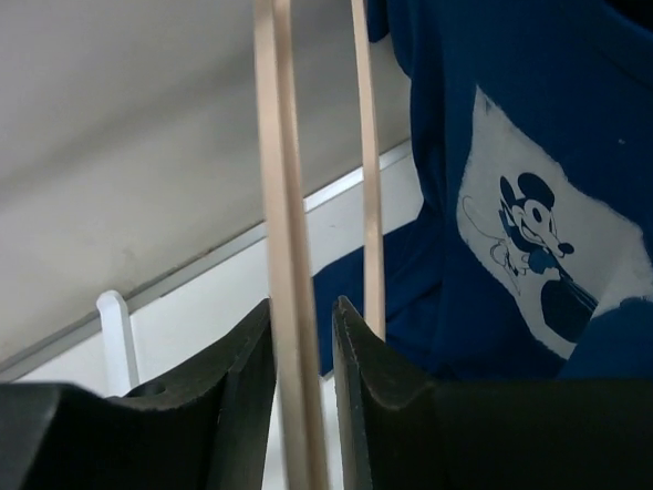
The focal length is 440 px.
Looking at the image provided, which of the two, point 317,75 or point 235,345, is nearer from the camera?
point 235,345

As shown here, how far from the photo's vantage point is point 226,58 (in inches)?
16.27

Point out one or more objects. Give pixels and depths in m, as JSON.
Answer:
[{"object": "blue shirt", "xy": [517, 92], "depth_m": 0.254}]

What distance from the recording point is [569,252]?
0.288 m

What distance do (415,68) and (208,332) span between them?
38.2cm

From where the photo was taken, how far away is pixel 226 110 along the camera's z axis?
17.98 inches

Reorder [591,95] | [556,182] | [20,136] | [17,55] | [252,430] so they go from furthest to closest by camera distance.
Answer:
[20,136]
[17,55]
[556,182]
[591,95]
[252,430]

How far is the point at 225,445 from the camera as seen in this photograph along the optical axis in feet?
0.238

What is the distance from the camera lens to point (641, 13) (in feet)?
0.512

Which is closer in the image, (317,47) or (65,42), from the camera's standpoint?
(65,42)

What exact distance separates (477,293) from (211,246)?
360 millimetres

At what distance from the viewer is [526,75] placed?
0.779 ft

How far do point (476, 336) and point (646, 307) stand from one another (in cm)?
20.9

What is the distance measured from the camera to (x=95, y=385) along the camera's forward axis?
55.2 centimetres

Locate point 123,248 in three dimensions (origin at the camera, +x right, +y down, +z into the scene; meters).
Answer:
(-0.257, 0.005, 0.548)

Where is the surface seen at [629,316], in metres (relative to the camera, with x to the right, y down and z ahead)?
(0.162, 0.038, 0.234)

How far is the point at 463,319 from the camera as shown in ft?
1.439

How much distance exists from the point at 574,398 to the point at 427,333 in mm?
433
